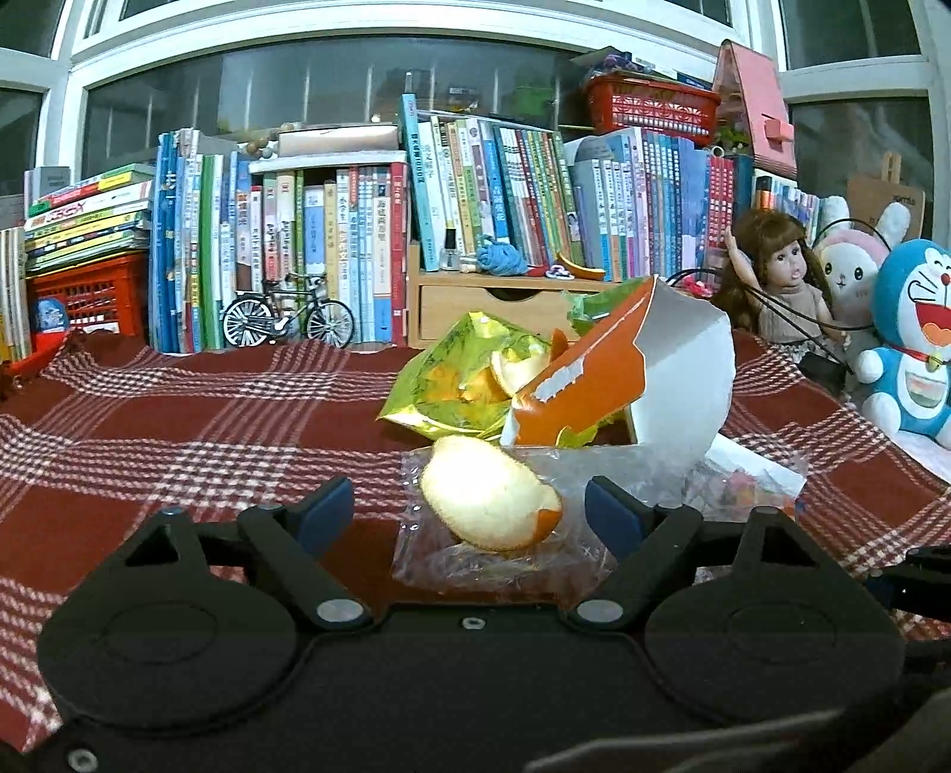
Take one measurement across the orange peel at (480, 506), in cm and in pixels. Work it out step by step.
Actual span ≈ 4.0 cm
Opposite edges: (459, 539), (513, 457)
Span in pixels = √((513 - 459)² + (539 - 457)²) = 98 px
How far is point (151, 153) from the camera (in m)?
0.637
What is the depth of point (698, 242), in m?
0.594
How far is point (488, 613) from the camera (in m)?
0.061
